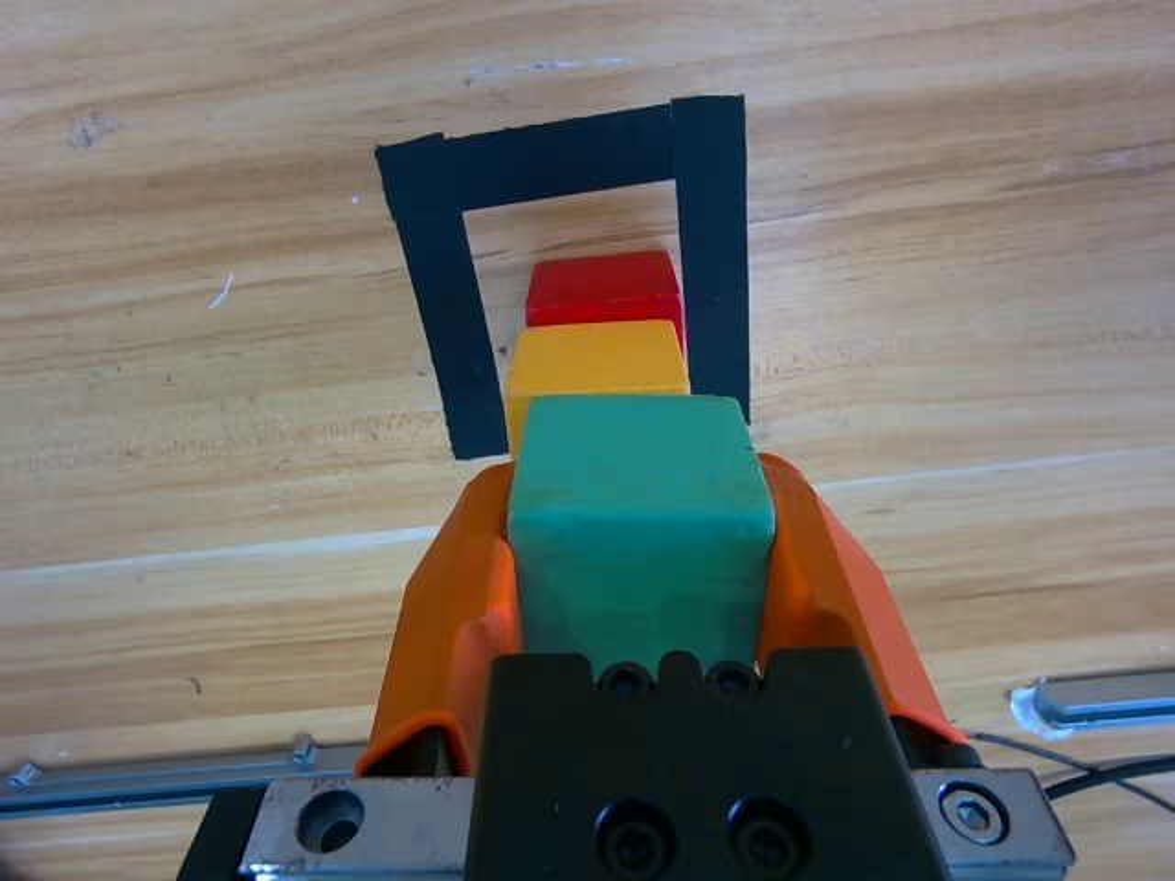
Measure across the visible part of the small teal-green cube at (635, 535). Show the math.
True size ≈ 4.1 cm
Opposite edges: (509, 535), (773, 535)
Size in the image = 773 − 509 = 264 px
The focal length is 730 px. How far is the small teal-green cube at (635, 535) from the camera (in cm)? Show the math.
Distance = focal length × true size ÷ size in the image = 730 × 4.1 ÷ 264 = 11.3 cm
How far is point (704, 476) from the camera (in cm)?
11.6
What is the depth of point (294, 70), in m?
0.191
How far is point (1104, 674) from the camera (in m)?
0.305
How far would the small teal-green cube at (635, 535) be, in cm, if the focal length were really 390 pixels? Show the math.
Distance = focal length × true size ÷ size in the image = 390 × 4.1 ÷ 264 = 6.1 cm
